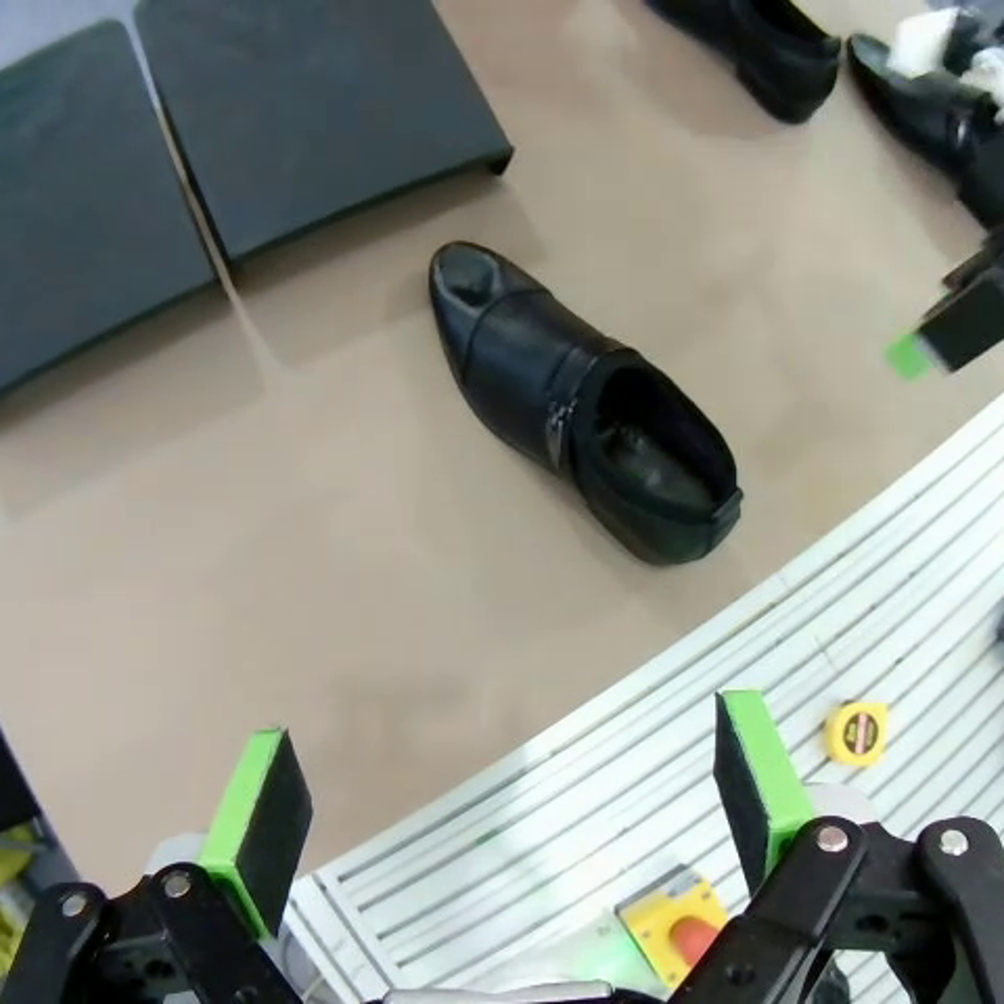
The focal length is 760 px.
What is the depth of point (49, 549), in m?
0.47
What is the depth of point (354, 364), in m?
0.52
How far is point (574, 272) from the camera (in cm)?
55.2
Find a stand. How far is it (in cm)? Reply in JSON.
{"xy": [306, 122], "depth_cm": 46.7}
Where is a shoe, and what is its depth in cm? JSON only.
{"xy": [588, 408], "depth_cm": 44.4}
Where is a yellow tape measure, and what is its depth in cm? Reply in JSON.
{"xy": [856, 735], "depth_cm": 62.5}
